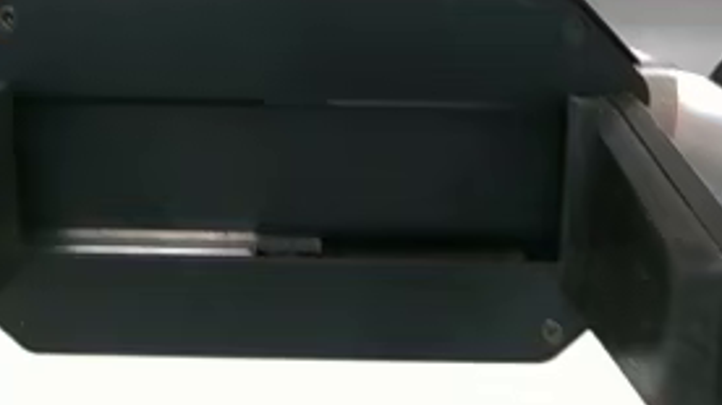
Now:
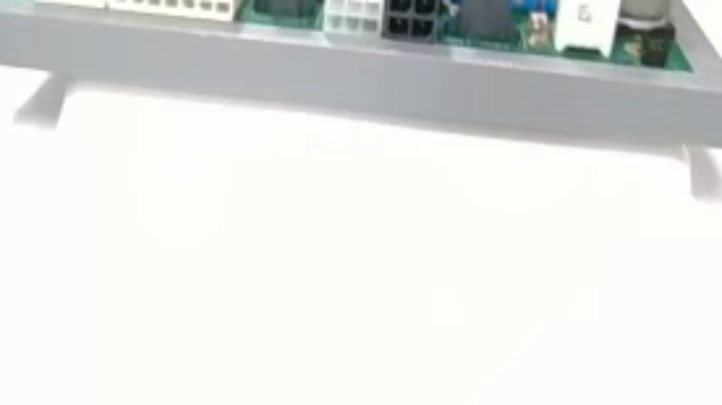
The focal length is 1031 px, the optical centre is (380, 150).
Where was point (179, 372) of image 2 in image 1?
out of view
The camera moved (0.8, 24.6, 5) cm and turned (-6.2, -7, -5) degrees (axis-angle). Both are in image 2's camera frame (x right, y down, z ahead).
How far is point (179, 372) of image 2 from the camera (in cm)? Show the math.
Match in image 1: out of view, so can't triangulate
Depth by eye ≈ 30.3 cm
